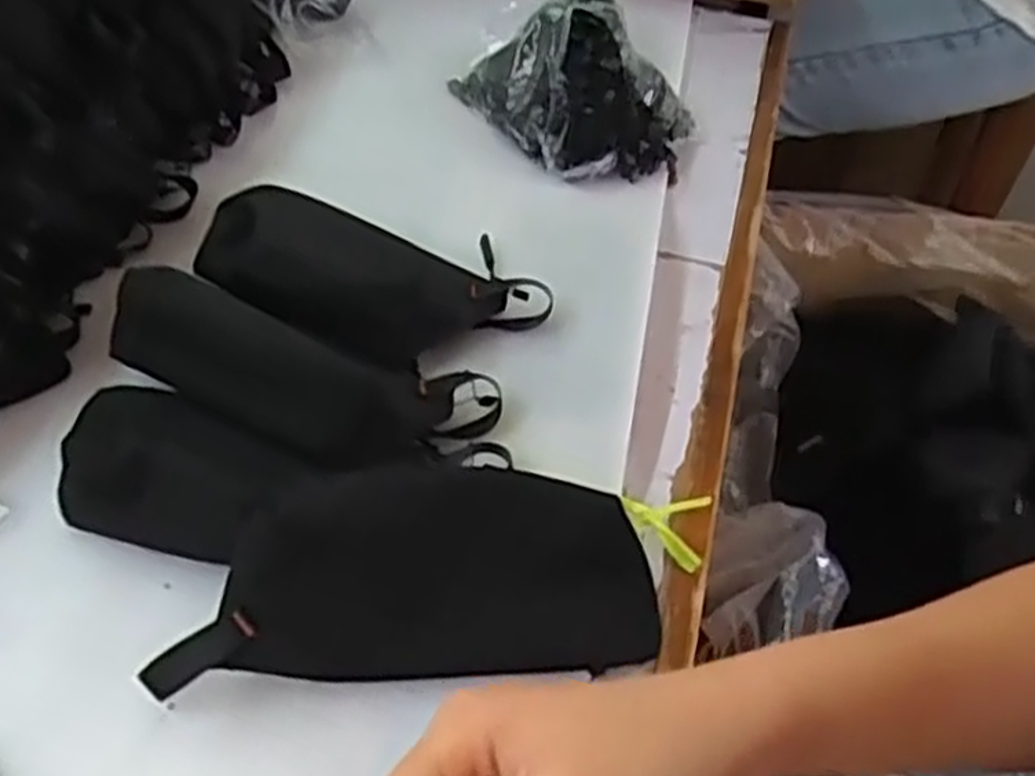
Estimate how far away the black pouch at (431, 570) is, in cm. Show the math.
Edge pixels: (142, 668), (662, 635)
Physical size ≈ 23.4 cm
Size in the image = √((662 − 142)² + (668 − 635)²) = 521 px
Focal length ≈ 990 px
Distance from the camera = focal length × physical size / size in the image = 990 × 23.4 / 521 = 44.5 cm
